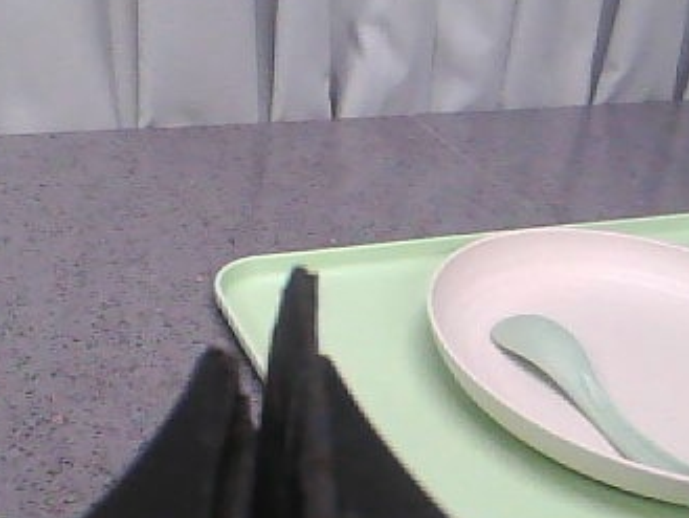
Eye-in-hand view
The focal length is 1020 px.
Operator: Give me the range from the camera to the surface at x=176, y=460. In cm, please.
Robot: ~9.4 centimeters.
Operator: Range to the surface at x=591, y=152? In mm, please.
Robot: ~830 millimeters.
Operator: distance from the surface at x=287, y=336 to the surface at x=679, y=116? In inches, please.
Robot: ~34.4 inches.
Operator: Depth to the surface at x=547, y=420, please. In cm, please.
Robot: ~49.2 centimeters.
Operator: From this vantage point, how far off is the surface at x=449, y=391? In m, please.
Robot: ~0.510 meters.
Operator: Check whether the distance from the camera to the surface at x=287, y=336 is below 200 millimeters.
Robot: Yes.
